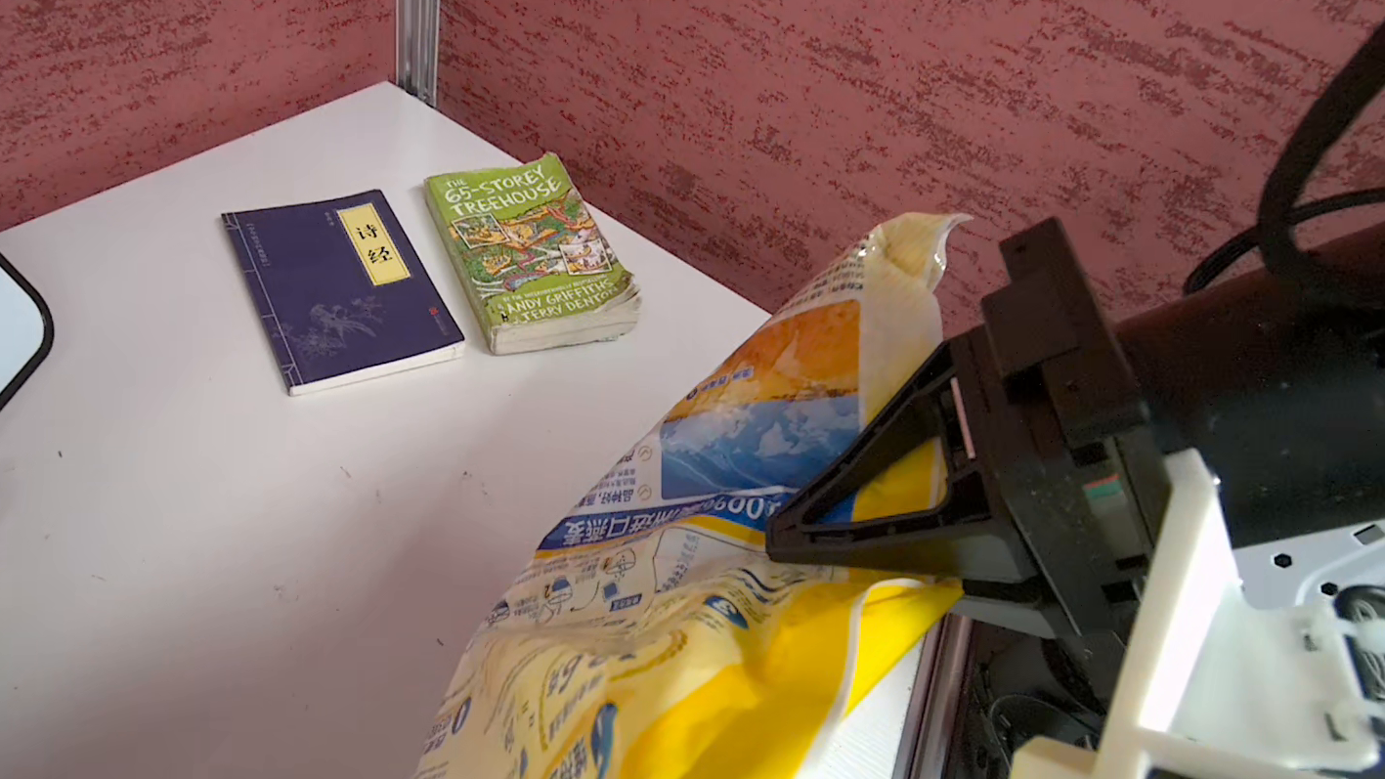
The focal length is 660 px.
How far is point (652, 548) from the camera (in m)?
0.242
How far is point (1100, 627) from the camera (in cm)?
16.8
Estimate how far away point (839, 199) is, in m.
0.628
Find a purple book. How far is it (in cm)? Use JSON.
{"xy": [356, 317], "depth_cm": 50.1}
